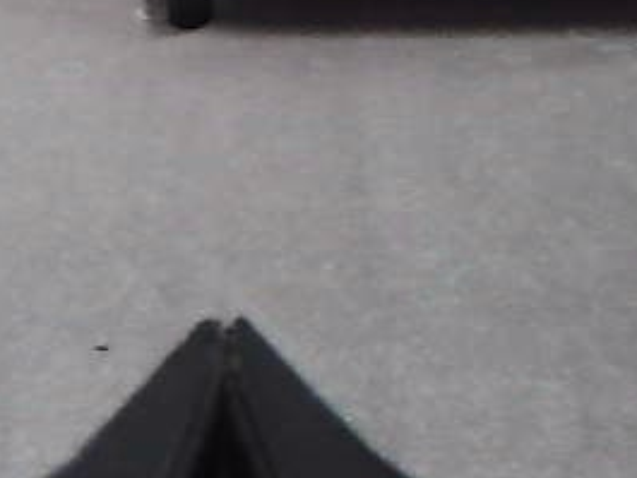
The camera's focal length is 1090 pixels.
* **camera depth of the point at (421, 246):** 33 centimeters
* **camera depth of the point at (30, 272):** 32 centimeters
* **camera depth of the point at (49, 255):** 32 centimeters
